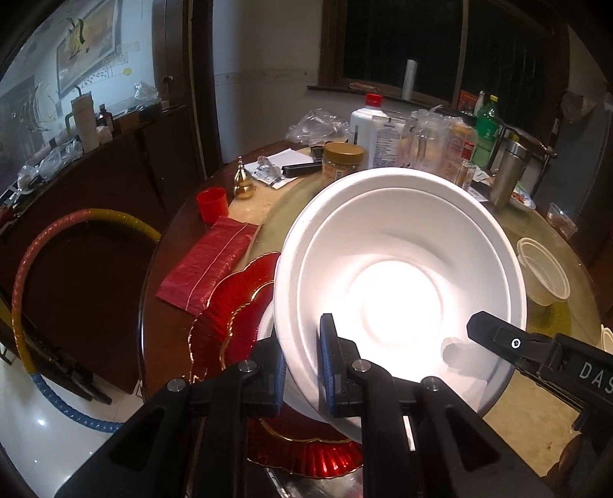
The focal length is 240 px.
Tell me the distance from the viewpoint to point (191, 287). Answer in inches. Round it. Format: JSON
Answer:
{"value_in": 11}
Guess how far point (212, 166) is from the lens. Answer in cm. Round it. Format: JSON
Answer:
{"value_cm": 156}
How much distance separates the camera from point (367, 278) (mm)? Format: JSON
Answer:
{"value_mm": 156}
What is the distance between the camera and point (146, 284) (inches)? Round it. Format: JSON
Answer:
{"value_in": 12}
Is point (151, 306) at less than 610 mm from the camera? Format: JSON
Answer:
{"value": true}
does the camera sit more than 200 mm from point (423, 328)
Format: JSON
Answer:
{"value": false}
